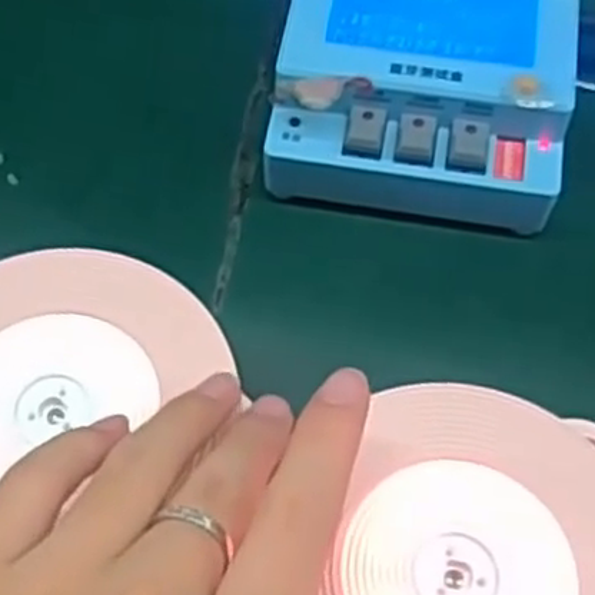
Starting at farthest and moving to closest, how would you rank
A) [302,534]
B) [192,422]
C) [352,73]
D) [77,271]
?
[352,73] → [77,271] → [192,422] → [302,534]

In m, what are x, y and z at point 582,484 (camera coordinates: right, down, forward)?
(0.075, 0.049, 0.260)

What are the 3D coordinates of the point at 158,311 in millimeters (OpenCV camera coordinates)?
(-40, 4, 280)

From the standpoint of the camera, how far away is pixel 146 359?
0.901 feet

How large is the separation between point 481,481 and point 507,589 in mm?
28

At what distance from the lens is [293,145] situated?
13.28 inches

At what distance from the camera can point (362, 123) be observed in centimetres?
33.6

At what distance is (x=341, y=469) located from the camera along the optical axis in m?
0.214

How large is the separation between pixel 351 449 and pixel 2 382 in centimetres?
10.8

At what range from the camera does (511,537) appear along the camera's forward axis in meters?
0.253

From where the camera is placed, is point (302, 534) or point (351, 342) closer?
point (302, 534)

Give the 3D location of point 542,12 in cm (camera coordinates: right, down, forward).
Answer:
(8.6, -10.0, 34.5)

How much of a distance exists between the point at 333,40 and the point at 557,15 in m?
0.079

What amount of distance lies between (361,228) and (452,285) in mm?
39

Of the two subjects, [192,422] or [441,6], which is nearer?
[192,422]

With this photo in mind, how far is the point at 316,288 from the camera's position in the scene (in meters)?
0.351

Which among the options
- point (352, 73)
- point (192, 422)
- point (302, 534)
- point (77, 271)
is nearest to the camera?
point (302, 534)

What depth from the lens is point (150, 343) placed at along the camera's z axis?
27.6 centimetres

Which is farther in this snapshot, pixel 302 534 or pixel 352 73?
pixel 352 73

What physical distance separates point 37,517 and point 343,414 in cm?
7.0

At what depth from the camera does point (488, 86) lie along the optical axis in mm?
328

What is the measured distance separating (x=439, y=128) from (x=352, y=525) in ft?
0.484

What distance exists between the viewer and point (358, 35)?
0.342 m
